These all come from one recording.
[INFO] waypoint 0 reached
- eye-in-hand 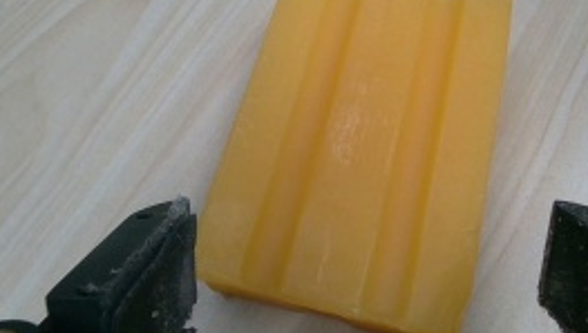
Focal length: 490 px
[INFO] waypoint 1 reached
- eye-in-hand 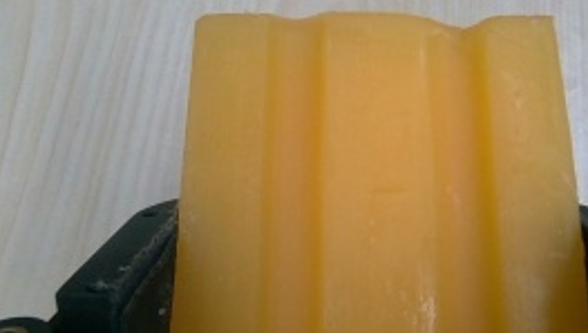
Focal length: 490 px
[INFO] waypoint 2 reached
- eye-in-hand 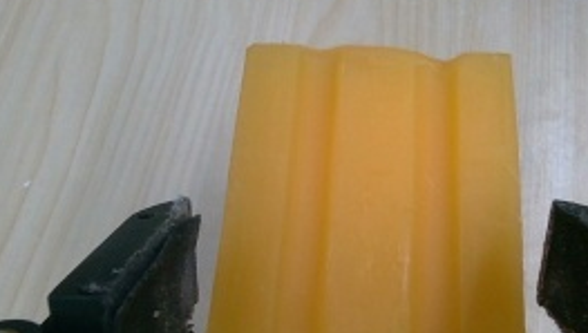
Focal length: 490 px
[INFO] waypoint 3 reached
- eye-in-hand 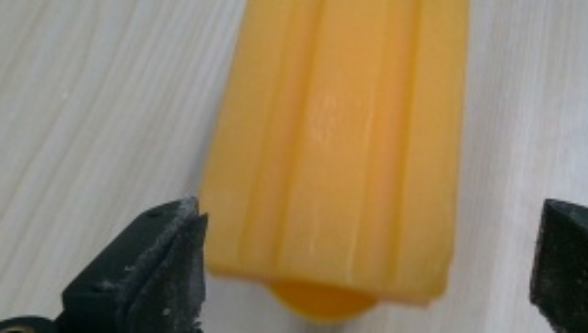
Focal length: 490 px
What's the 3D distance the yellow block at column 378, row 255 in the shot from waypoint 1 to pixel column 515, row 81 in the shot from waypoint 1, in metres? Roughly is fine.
0.04
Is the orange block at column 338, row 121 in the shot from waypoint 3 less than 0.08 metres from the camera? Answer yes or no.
no
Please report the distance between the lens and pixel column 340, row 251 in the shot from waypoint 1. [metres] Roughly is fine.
0.08
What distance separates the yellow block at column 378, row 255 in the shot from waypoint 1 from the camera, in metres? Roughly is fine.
0.08
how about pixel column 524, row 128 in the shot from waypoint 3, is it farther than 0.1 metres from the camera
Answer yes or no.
yes
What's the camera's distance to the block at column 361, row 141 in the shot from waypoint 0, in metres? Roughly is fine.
0.13
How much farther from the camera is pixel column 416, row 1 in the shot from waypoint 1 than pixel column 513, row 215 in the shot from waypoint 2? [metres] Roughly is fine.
0.09
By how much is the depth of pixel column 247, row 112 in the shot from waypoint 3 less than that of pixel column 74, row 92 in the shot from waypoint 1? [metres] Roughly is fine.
0.05
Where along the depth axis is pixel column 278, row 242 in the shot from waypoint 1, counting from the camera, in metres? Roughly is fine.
0.08
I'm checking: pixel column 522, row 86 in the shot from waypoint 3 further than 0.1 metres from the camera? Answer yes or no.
yes
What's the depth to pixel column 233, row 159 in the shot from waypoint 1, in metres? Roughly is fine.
0.08
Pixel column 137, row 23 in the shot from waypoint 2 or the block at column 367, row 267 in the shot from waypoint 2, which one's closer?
block at column 367, row 267 in the shot from waypoint 2
